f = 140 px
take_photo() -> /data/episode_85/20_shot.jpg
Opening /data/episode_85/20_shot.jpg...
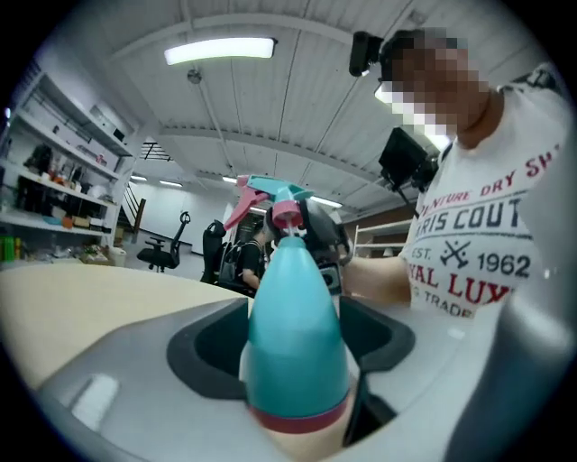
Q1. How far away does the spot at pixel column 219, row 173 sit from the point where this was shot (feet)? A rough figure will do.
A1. About 13ft

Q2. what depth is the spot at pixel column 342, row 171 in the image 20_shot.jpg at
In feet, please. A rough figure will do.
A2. About 8ft

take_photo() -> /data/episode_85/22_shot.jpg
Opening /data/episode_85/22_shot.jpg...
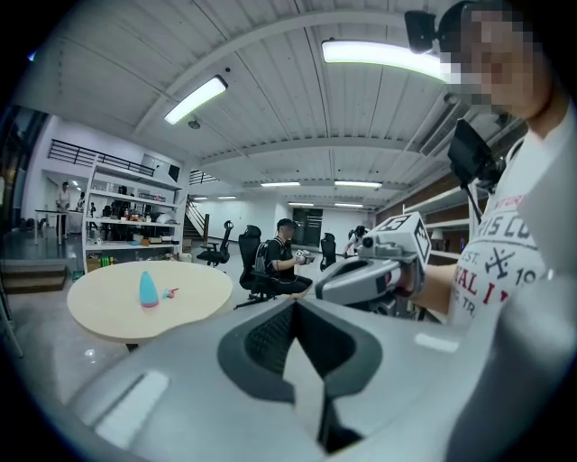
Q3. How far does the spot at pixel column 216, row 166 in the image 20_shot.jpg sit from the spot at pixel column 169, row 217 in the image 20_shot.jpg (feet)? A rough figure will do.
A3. About 10ft

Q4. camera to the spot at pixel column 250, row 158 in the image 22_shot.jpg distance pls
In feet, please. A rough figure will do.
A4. About 10ft

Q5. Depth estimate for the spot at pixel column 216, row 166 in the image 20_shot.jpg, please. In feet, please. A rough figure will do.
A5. About 11ft

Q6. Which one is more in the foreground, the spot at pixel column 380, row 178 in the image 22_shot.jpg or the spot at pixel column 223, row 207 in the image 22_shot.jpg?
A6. The spot at pixel column 380, row 178 in the image 22_shot.jpg

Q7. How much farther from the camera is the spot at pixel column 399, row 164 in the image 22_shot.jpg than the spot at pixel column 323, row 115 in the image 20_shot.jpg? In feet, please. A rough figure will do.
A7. 3ft

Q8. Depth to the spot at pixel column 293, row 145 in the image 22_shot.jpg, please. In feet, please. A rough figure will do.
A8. About 8ft

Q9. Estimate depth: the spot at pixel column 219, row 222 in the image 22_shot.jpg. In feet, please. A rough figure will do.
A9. About 19ft

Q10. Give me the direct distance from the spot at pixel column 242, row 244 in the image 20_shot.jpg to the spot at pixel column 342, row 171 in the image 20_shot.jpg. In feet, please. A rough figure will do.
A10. About 8ft

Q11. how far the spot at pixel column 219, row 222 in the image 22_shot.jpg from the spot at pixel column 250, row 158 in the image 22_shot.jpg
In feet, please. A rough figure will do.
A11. About 12ft

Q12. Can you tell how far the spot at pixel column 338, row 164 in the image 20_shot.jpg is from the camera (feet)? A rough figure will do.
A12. About 8ft

